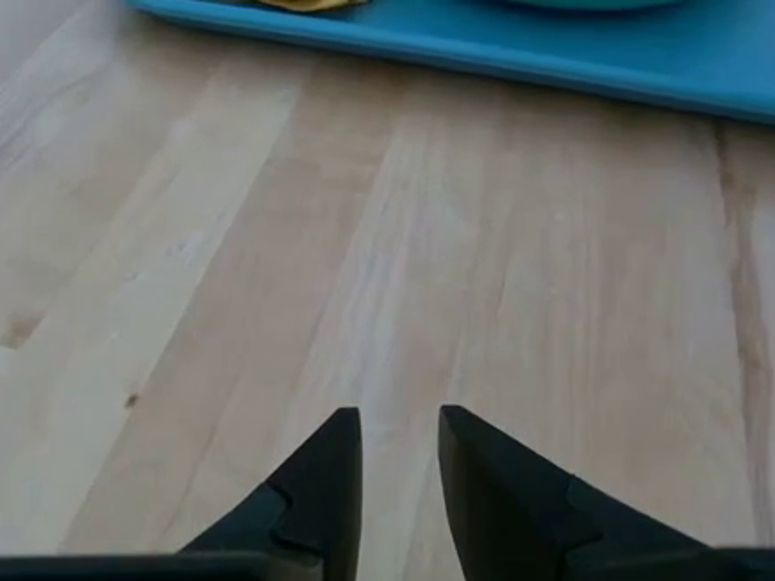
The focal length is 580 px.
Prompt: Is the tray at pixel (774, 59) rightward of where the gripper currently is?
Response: yep

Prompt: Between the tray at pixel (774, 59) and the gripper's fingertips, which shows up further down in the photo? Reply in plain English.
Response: In the photo, the gripper's fingertips appear further down.

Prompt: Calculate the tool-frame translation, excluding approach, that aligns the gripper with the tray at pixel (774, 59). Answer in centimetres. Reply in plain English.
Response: The alignment correction needed for the tray at pixel (774, 59) in the gripper's frame is 20.6 centimetres right and 8.2 centimetres up.

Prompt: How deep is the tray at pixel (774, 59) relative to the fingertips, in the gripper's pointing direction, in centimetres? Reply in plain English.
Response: Along where the gripper points, the separation between its tips and the tray at pixel (774, 59) is 21.8 centimetres.

